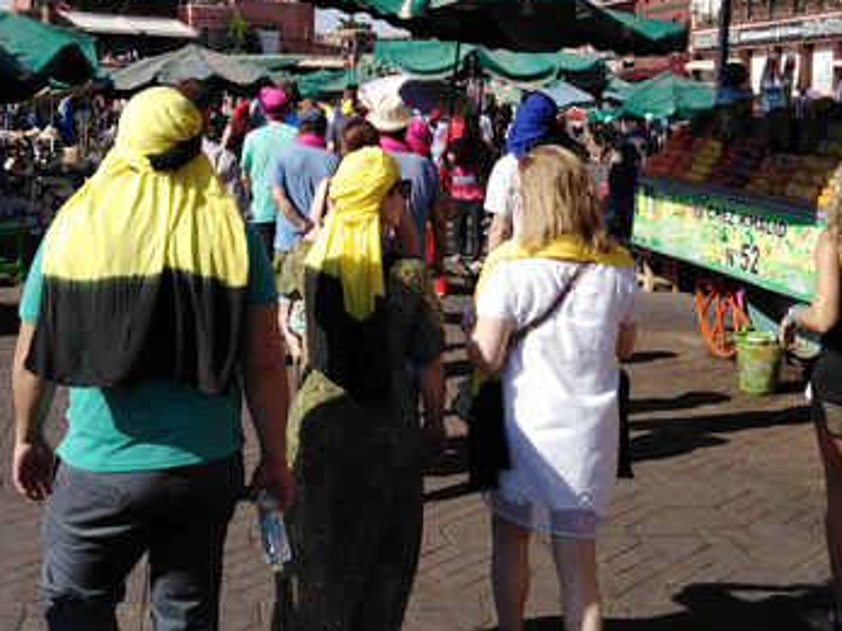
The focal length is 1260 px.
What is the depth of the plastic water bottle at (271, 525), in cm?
322.9
